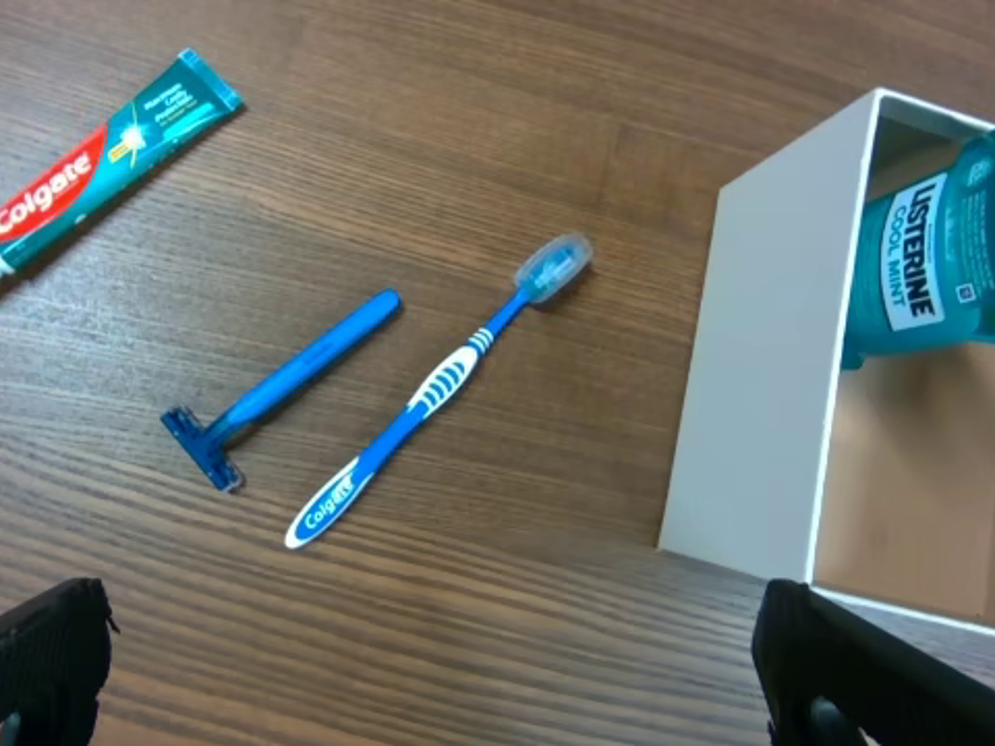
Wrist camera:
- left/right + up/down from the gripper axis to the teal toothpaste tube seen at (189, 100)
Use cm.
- It's 10.9 centimeters to the left and 5.1 centimeters up.
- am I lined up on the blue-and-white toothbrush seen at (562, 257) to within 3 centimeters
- No.
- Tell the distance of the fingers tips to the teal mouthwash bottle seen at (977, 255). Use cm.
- I estimate 21.6 centimeters.
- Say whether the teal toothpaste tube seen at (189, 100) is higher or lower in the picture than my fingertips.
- The teal toothpaste tube seen at (189, 100) is higher in the picture.
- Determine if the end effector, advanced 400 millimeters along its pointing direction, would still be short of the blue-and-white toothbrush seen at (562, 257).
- No.
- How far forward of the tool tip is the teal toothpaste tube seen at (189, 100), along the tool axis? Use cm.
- About 24.8 centimeters, forward only.
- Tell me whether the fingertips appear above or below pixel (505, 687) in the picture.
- In the picture, the fingertips are above pixel (505, 687).
